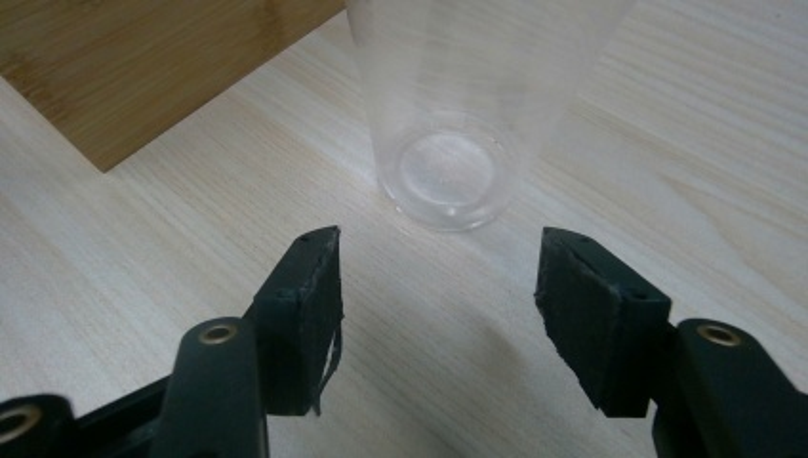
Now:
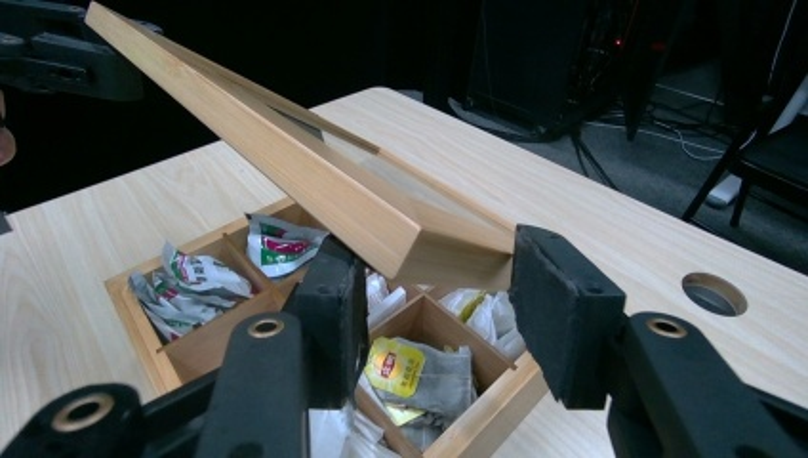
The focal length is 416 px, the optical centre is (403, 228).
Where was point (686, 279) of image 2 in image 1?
out of view
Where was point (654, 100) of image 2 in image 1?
out of view
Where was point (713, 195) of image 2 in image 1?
out of view
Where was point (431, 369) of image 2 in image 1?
out of view
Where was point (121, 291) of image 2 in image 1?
out of view
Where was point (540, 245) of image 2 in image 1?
on the gripper
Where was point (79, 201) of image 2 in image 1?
out of view
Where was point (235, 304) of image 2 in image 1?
out of view
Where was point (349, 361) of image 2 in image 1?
on the gripper
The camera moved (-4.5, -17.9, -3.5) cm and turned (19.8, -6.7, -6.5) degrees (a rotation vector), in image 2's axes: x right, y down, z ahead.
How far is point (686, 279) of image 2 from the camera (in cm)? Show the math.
Match in image 1: out of view, so can't triangulate
Depth ≈ 37.8 cm
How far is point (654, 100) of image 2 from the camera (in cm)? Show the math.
Match in image 1: out of view, so can't triangulate
Depth ≈ 205.1 cm
